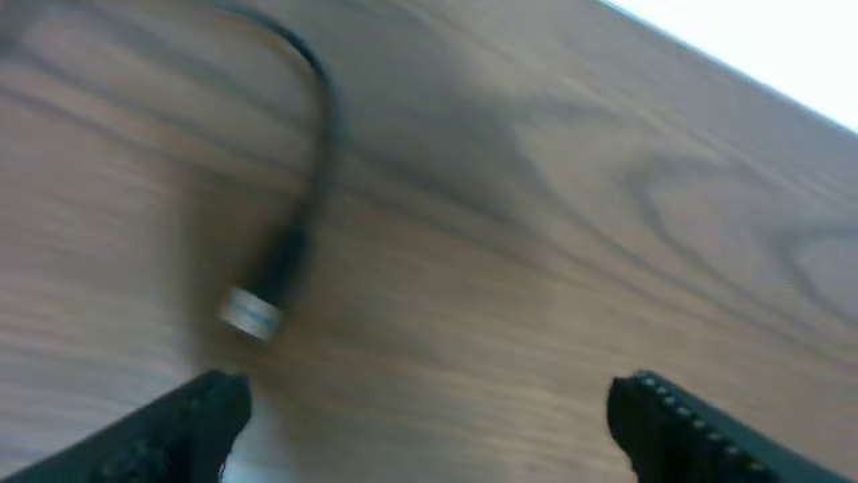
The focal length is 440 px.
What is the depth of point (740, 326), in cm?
23.9
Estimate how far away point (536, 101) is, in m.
0.214
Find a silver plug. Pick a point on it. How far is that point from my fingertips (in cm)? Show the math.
Where the fingertips would meet: pixel (427, 396), depth ≈ 9.5 cm
Silver plug: pixel (251, 311), depth ≈ 15.8 cm
Forward = object depth − fingertip depth = 15.8 − 9.5 = 6.3 cm
Right of the fingertips ≈ -6.5 cm
Down from the fingertips ≈ -0.8 cm
Straight-line distance = √(forward² + right² + down²) = √(6.3² + (-6.5)² + (-0.8)²) = 9.1 cm
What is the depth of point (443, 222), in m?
0.188
